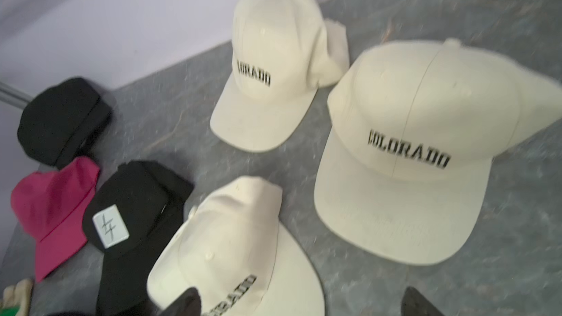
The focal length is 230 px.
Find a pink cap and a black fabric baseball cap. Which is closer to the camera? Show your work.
Pink cap: pixel (50, 197), depth ≈ 43.2 cm
Black fabric baseball cap: pixel (136, 204), depth ≈ 34.7 cm
Comparison: 34.7 < 43.2
Closer to the camera: black fabric baseball cap
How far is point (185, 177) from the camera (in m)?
0.39
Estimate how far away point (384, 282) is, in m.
0.23
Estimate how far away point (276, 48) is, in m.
0.31
